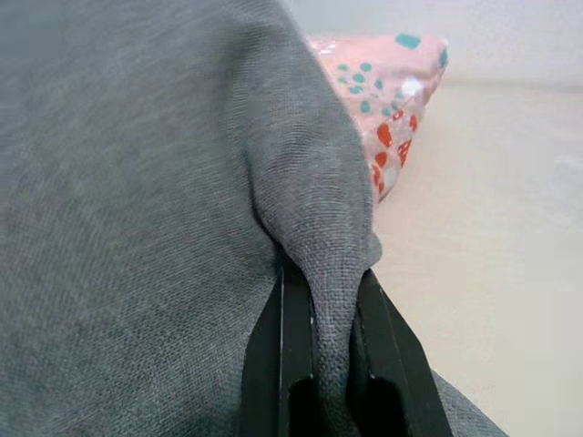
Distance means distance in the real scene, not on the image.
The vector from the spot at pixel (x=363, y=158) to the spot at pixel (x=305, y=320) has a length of 5.3cm.
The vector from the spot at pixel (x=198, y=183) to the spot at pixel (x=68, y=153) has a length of 3.9cm.
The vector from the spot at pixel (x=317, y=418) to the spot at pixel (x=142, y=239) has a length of 6.3cm.
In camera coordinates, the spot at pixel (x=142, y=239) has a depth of 10.0cm.
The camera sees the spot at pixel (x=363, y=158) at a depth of 10.7cm.
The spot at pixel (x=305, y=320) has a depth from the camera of 7.2cm.
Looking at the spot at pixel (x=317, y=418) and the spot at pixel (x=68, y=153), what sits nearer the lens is the spot at pixel (x=317, y=418).
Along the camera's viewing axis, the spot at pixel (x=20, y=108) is 11.9cm out.
